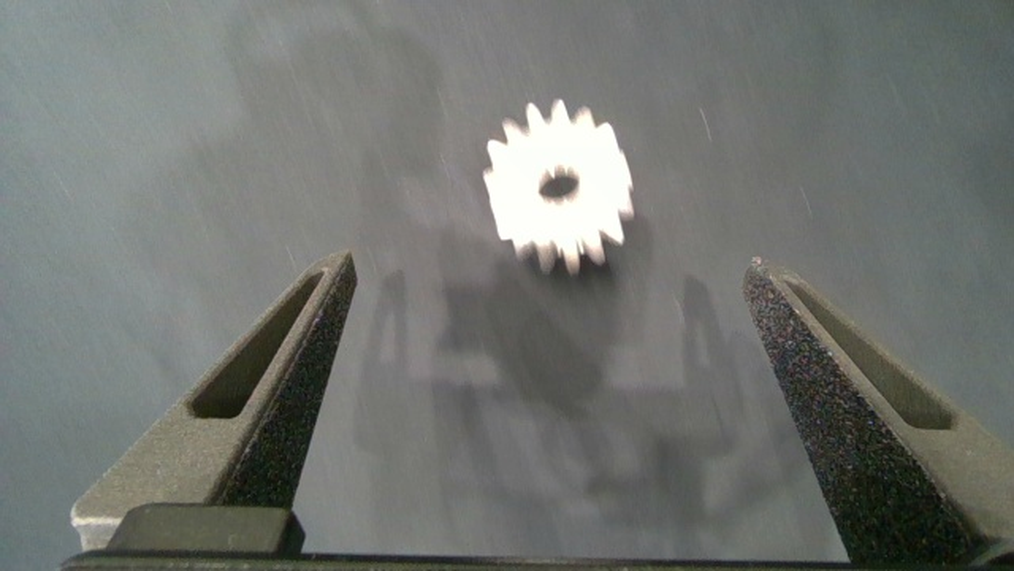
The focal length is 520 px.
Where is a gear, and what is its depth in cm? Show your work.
Location: (558, 176)
Edges: (492, 203), (627, 170)
Apparent span = sqrt((627 - 492)**2 + (203 - 170)**2) = 139 px
Actual span ~ 4.1 cm
Distance = focal length * actual span / apparent span = 520 * 4.1 / 139 = 15.3 cm
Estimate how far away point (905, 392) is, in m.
0.085
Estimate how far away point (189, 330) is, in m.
0.173
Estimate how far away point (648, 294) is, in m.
0.177
